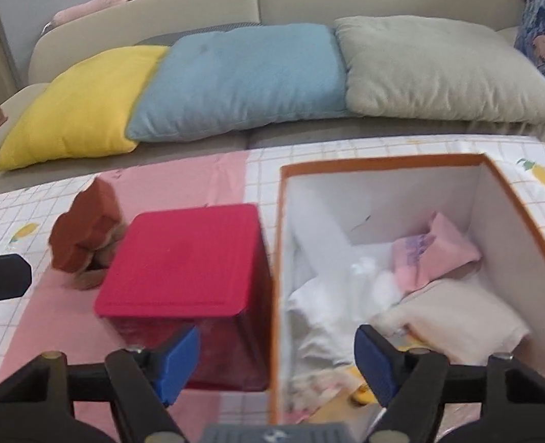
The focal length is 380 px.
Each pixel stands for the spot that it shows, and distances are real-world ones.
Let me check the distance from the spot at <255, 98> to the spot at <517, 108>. about 47 centimetres
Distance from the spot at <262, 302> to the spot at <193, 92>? about 51 centimetres
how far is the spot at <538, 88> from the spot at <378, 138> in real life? about 34 centimetres
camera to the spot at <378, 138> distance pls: about 62 centimetres
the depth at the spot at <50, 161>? about 78 centimetres
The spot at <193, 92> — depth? about 67 centimetres
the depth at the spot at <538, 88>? about 56 centimetres
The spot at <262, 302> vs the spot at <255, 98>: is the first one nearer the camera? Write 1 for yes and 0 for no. 1
